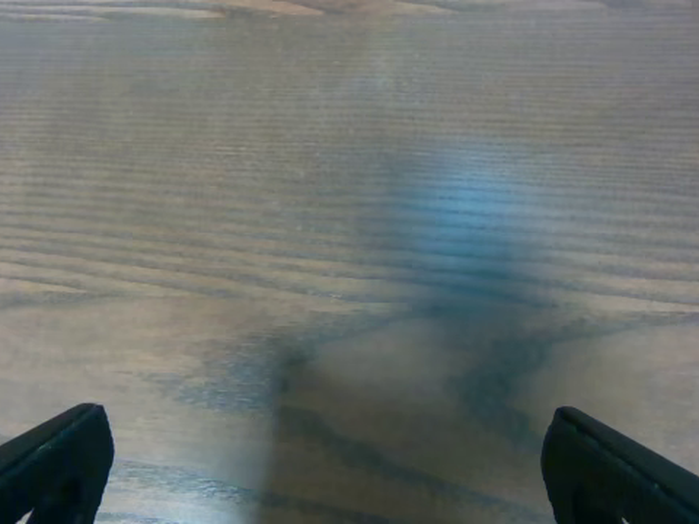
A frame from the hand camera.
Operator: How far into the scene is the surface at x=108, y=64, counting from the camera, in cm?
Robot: The depth is 26.8 cm.
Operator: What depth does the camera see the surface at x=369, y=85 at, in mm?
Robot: Depth: 252 mm.
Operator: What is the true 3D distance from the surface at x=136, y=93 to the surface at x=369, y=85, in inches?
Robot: About 5.1 in.
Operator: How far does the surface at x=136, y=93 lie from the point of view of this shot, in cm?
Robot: I'd say 25.7 cm.
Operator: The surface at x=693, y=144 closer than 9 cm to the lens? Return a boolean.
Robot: False
